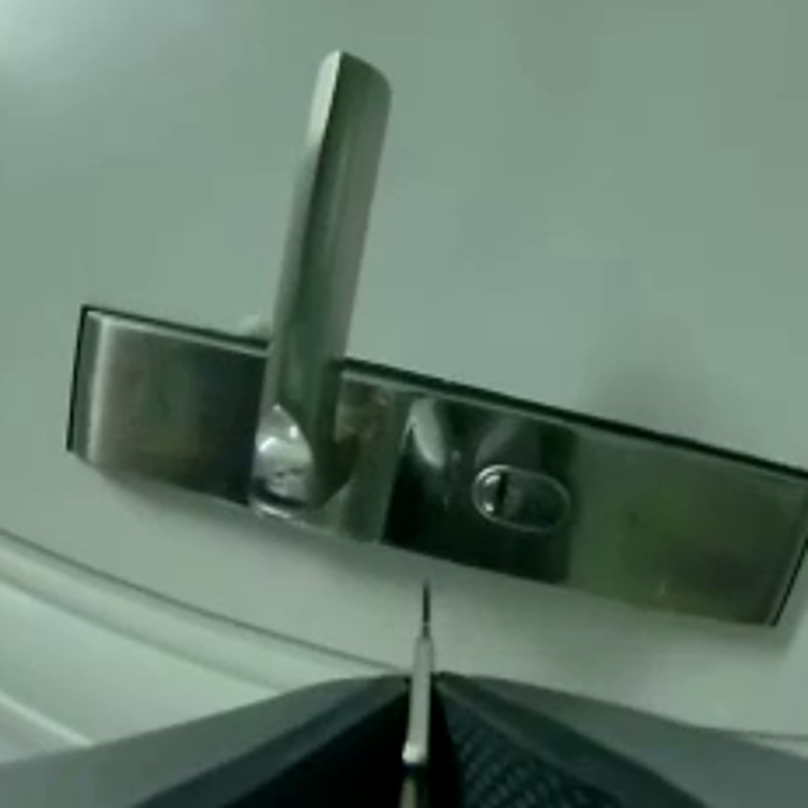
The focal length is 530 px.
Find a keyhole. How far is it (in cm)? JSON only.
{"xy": [519, 494], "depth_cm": 19.2}
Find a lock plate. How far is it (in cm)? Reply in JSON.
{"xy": [704, 529], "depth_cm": 18.7}
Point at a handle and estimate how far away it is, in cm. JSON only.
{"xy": [327, 250], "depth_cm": 13.3}
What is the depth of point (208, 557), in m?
0.221
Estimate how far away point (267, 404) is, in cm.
13.9
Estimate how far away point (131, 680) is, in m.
0.224
